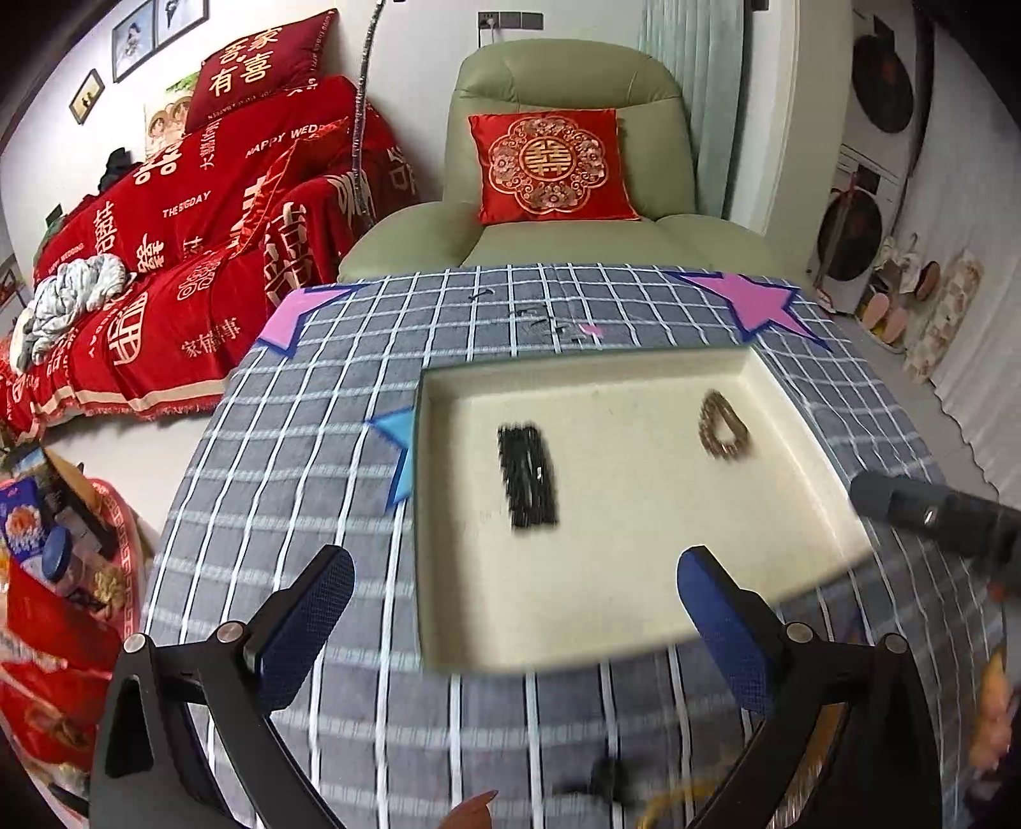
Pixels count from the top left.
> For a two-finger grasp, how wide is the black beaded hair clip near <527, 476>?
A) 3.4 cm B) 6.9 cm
A)
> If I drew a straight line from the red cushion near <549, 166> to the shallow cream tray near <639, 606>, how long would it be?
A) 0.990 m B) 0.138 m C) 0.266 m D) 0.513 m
A)
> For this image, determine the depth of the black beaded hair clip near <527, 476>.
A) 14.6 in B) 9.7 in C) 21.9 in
B)
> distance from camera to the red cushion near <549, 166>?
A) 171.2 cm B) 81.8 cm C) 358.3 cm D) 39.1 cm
B)
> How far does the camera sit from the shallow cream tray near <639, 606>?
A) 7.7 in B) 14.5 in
A)
